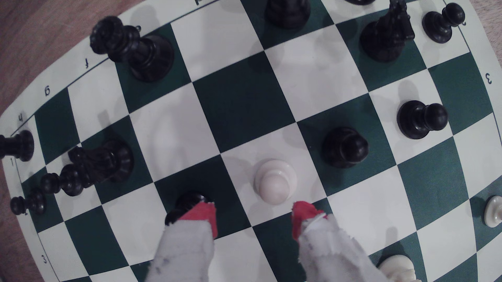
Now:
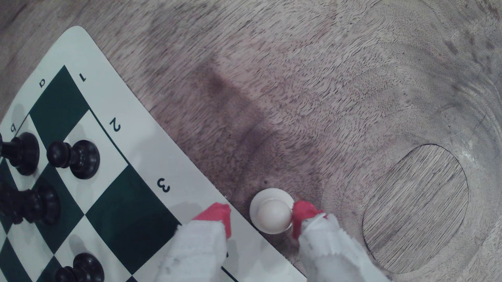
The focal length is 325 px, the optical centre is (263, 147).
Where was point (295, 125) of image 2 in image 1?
out of view
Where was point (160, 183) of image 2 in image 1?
[487, 76]
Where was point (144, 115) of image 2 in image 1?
[481, 27]
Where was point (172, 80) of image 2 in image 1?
[493, 18]
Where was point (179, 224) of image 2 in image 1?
[492, 109]
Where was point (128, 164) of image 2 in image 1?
[470, 51]
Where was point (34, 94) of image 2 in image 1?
out of view
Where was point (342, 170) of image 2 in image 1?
out of view
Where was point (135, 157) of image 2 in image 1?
[475, 49]
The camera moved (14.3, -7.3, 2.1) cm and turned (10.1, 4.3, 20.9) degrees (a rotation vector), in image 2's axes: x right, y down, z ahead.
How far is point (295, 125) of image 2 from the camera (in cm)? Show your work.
Match in image 1: out of view, so can't triangulate
Estimated depth ≈ 13.5 cm
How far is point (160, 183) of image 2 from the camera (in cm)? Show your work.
Match in image 1: (487, 76)
Lens distortion: too large to triangulate
Estimated depth ≈ 13.2 cm
